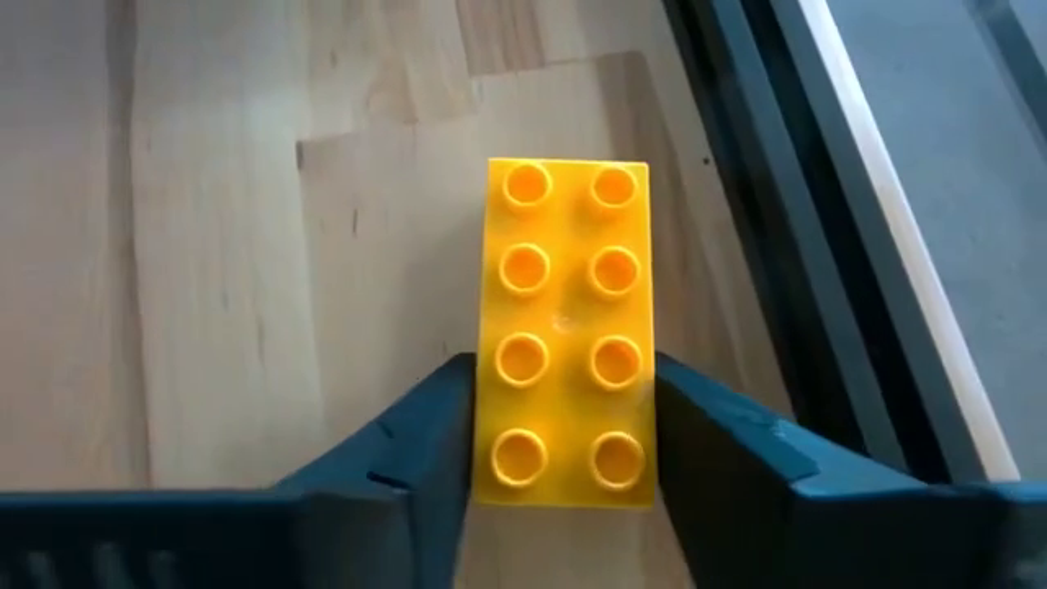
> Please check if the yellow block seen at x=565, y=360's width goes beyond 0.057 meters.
no
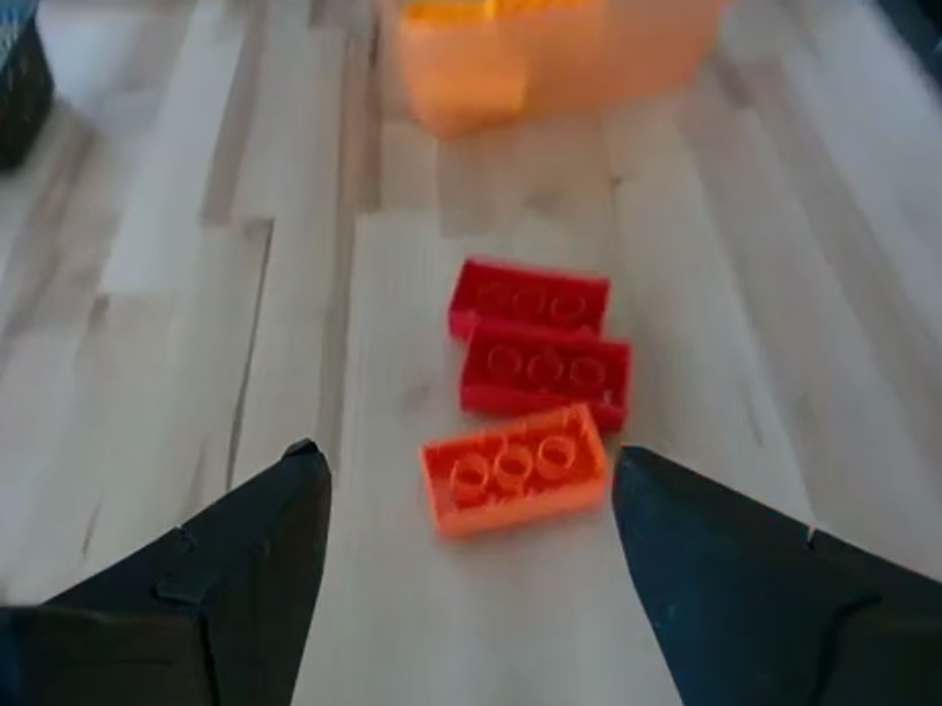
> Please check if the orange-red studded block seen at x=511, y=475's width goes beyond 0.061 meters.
no
